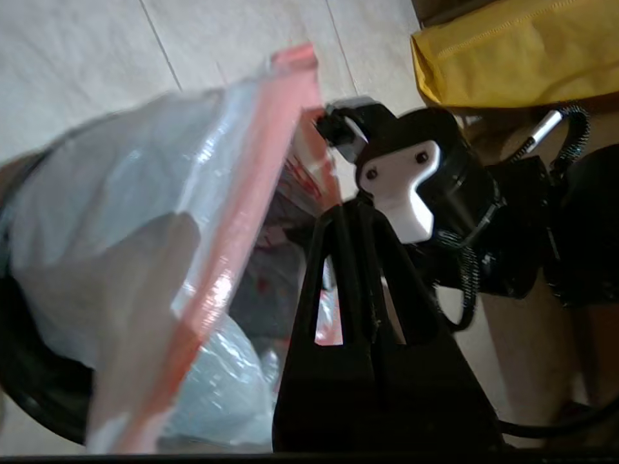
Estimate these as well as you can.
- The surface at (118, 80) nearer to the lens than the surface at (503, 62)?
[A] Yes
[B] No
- A
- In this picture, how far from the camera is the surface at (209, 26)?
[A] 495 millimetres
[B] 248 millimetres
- A
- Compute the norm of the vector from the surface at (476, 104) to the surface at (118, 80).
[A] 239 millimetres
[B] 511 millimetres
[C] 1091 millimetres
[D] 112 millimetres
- B
